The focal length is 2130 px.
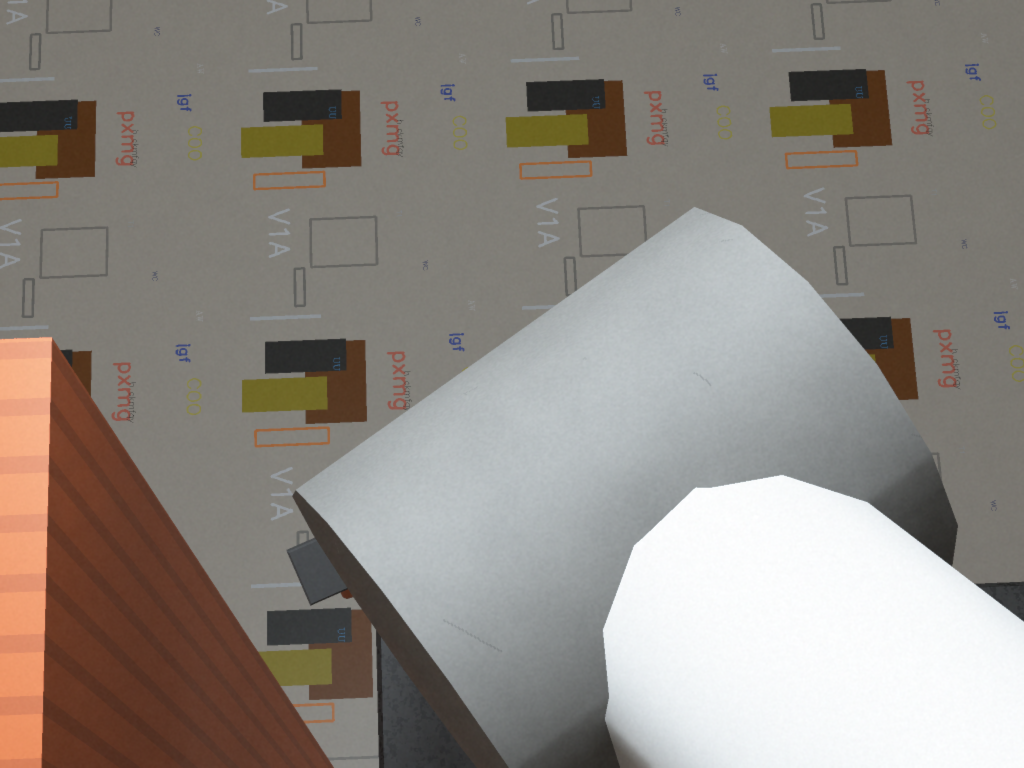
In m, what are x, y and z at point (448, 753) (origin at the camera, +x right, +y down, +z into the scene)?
(-0.024, 0.137, 0.791)

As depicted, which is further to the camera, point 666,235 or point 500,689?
point 666,235

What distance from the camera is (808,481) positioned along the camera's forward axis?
15.42 inches

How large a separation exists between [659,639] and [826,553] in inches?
1.30

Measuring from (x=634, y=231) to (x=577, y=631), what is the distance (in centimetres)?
144.4

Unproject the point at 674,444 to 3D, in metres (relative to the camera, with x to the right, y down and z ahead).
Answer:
(0.030, 0.011, 0.389)

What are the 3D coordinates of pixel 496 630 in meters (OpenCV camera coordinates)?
(-0.003, 0.044, 0.379)

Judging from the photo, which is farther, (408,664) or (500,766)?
(408,664)

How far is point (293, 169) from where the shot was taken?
1830mm

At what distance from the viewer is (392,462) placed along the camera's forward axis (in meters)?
0.401

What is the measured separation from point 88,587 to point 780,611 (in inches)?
9.82

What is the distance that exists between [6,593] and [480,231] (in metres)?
1.324

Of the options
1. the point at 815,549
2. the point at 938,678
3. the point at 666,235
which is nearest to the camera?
the point at 938,678

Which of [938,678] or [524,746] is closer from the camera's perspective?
[938,678]

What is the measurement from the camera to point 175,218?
181.7 centimetres

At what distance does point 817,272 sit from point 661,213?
0.464ft

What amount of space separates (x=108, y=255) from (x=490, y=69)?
36.7 centimetres

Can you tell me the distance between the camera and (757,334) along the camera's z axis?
395 mm

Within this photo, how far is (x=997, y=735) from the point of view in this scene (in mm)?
337

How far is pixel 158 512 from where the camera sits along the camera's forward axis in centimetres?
67.8

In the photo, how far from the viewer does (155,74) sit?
6.093 ft

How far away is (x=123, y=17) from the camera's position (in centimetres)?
187.4

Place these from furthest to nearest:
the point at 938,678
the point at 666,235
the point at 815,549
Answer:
the point at 666,235
the point at 815,549
the point at 938,678
